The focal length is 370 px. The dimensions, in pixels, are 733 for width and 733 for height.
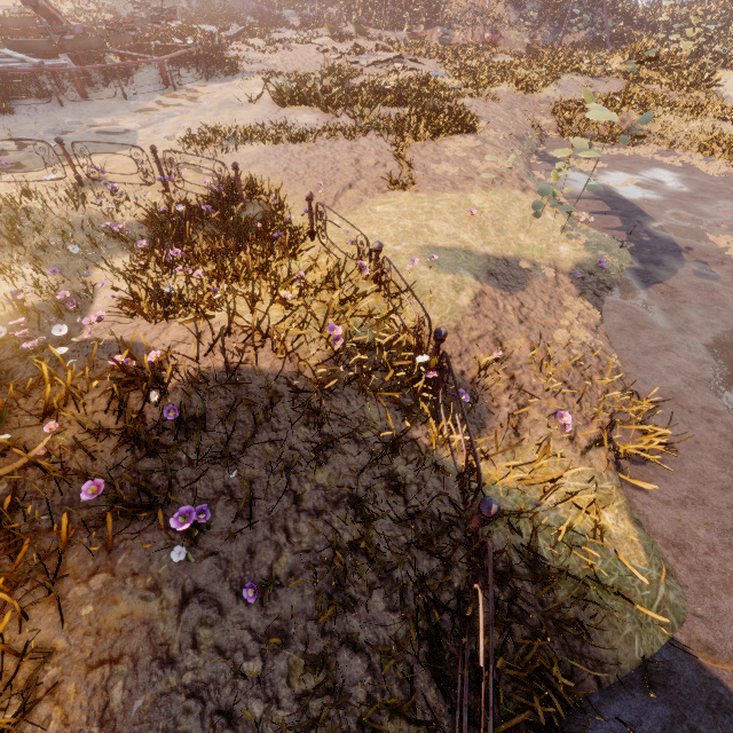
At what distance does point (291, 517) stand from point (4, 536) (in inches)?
99.0

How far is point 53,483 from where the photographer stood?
3531 millimetres

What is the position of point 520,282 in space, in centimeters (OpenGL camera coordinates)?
(298, 163, -709)

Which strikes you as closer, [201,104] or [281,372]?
[281,372]

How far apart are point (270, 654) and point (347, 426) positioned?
76.8 inches

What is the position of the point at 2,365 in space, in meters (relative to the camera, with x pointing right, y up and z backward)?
(-4.82, 0.01, -4.86)

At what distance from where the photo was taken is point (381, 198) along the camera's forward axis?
8.51 metres

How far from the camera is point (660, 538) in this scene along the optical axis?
13.6ft

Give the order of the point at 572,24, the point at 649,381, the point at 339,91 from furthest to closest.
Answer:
the point at 572,24
the point at 339,91
the point at 649,381

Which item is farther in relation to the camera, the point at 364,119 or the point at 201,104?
the point at 201,104

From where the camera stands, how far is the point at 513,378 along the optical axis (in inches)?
211

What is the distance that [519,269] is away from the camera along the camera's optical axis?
24.2 ft

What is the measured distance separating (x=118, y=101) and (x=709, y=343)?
18643mm

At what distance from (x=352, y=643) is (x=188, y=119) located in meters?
14.5

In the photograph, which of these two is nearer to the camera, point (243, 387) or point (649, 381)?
point (243, 387)

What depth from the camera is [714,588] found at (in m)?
3.84

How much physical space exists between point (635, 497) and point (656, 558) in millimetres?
717

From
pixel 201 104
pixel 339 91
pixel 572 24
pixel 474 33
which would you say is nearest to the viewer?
pixel 201 104

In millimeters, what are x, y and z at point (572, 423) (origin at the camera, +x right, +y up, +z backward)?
(2555, -705, -4555)

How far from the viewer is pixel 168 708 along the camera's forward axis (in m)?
2.48

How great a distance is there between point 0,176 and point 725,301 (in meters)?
16.0

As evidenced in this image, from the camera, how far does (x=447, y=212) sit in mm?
8188

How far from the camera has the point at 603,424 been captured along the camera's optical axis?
16.7 ft
